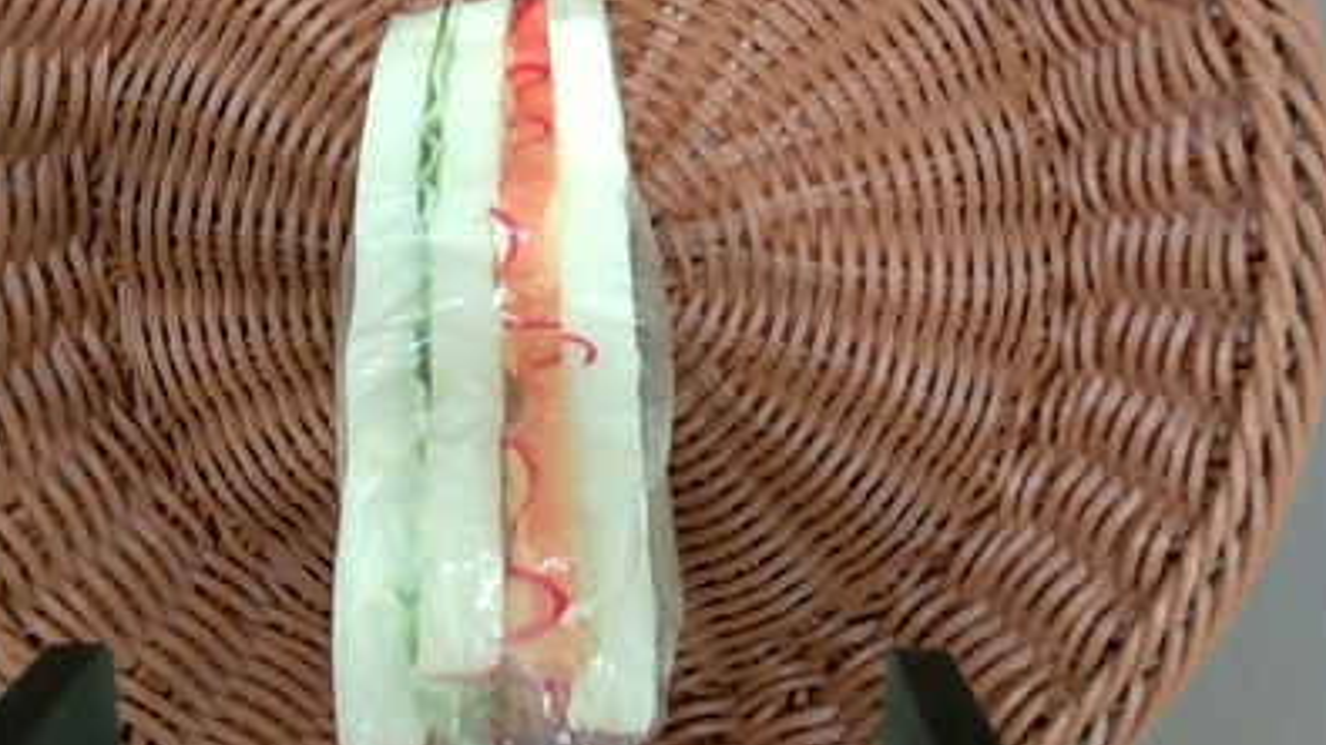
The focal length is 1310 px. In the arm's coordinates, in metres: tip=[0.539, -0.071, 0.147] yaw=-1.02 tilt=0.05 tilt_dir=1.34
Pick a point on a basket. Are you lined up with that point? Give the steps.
Basket: pixel (1035, 102)
Where the gripper would land: (530, 582)
Error right in the image ≈ 0.102 m
Error up in the image ≈ 0.067 m
Image right, in the arm's axes = (cos(yaw), sin(yaw)) = (cos(-1.02), sin(-1.02)) = (0.523, -0.852)
Image up, in the arm's axes = (-sin(yaw), cos(yaw)) = (0.852, 0.523)
Move = error right × image right + error up × image up = 0.102 × (0.523, -0.852) + 0.067 × (0.852, 0.523) = (0.110, -0.052) m
Target = tip + move = (0.539, -0.071) + (0.110, -0.052) = (0.649, -0.123) m
Length of the move = √(0.110² + (-0.052)²) = 0.122 m
Lined up (within 0.02 m)? 0.122 ≥ 0.02, so no
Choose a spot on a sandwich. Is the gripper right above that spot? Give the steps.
Sandwich: pixel (501, 441)
Where the gripper would land: (530, 582)
Error right in the image ≈ -0.006 m
Error up in the image ≈ 0.018 m
Image right, in the arm's axes = (cos(yaw), sin(yaw)) = (cos(-1.02), sin(-1.02)) = (0.523, -0.852)
Image up, in the arm's axes = (-sin(yaw), cos(yaw)) = (0.852, 0.523)
Move = error right × image right + error up × image up = -0.006 × (0.523, -0.852) + 0.018 × (0.852, 0.523) = (0.012, 0.015) m
Target = tip + move = (0.539, -0.071) + (0.012, 0.015) = (0.551, -0.056) m
Length of the move = √(0.012² + 0.015²) = 0.019 m
Lined up (within 0.02 m)? 0.019 < 0.02, so yes
